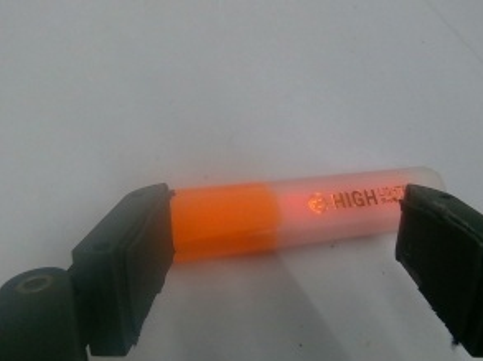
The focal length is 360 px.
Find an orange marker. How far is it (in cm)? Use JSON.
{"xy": [279, 215], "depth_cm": 12.3}
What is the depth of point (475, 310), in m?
0.072
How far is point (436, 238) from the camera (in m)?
0.083
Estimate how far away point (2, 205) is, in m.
0.115
